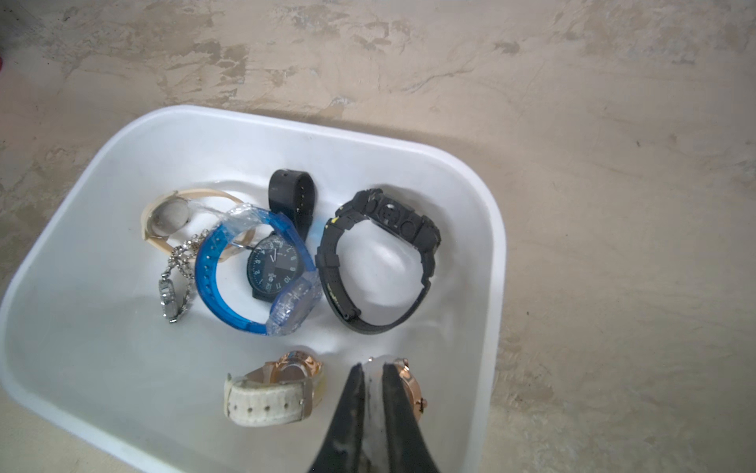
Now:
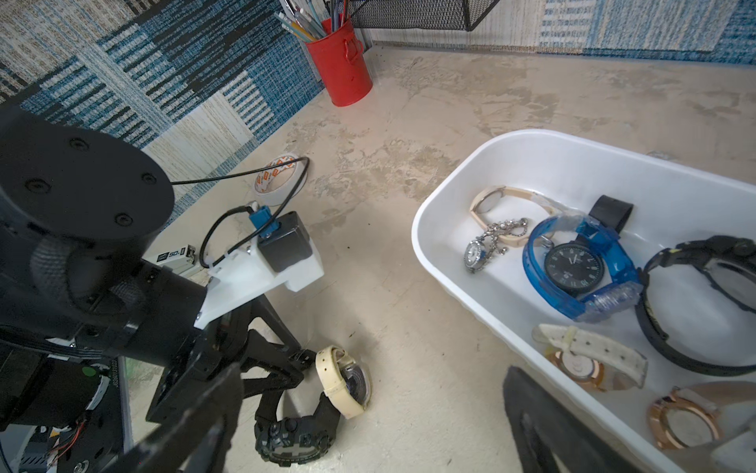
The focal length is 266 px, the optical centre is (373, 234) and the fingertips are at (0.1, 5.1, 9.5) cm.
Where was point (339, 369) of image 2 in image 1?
out of view
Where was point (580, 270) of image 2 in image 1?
[281, 266]
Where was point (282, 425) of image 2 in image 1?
out of view
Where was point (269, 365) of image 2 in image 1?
out of view
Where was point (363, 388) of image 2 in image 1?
out of view
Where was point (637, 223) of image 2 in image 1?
[322, 187]
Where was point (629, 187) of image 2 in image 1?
[292, 156]
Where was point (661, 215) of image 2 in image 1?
[331, 176]
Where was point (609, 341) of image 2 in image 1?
[252, 393]
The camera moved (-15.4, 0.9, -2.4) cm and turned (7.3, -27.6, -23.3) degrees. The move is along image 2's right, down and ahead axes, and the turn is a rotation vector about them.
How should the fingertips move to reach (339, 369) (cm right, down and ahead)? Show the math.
In image 1: out of view, so can't triangulate
Estimated depth ≈ 21.6 cm
Right of the camera ≈ -2.8 cm
Down from the camera ≈ 10.2 cm
From the fingertips = (right, down, depth) − fingertips = (-2.8, 10.2, 21.6) − (0.1, 5.1, 9.5) = (-2.9, 5.1, 12.1) cm
If I closed now, would that point be between the fingertips? no
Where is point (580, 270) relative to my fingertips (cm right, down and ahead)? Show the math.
In image 1: (281, 266)
Lens distortion: small
Corrected for the turn = (281, 266) rotated by (-7.3, 27.6, 23.3) degrees = (397, 286)
Shift in x = 397 − 580 = -183 px
Pixels from centre = 397 − 373 = 24 px
Depth = (focal length × move right − pixels from centre × move ahead) / shift = (266 × (-15.4) − 24 × (-2.4)) / (-183) = (-4096.4 − (-57.6)) / (-183) = -4038.8 / (-183) = 22.1 cm
Right of the camera ≈ 17.3 cm
Down from the camera ≈ 2.8 cm
From the fingertips = (right, down, depth) − fingertips = (17.3, 2.8, 22.1) − (0.1, 5.1, 9.5) = (17.2, -2.3, 12.6) cm
If I closed now, would that point be between the fingertips? no
